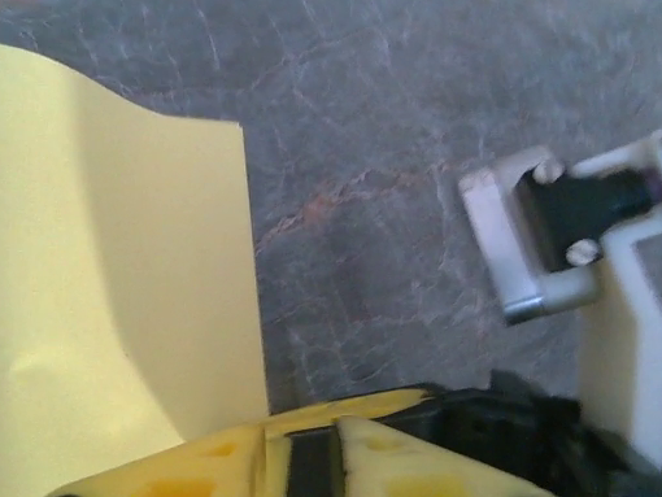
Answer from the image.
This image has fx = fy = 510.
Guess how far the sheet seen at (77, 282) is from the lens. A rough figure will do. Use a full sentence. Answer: The scene depth at the sheet seen at (77, 282) is 14 centimeters.
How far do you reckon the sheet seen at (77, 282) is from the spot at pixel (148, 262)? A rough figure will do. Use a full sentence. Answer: The estimated distance from the spot at pixel (148, 262) to the sheet seen at (77, 282) is 2 centimeters.
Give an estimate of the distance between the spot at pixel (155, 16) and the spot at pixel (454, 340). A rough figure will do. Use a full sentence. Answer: The straight-line distance between the spot at pixel (155, 16) and the spot at pixel (454, 340) is 17 centimeters.
